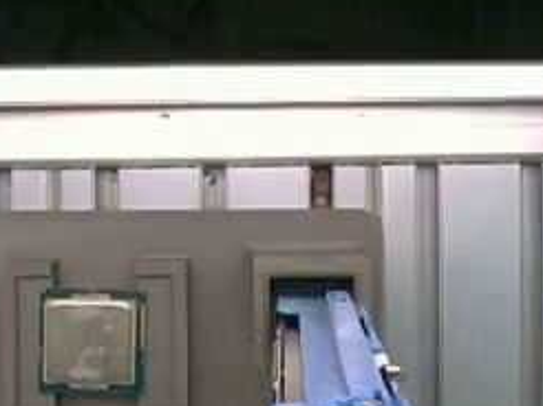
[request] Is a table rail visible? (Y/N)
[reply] Y
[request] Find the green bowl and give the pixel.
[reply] I can't find the green bowl in this picture.
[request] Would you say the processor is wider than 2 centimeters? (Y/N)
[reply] Y
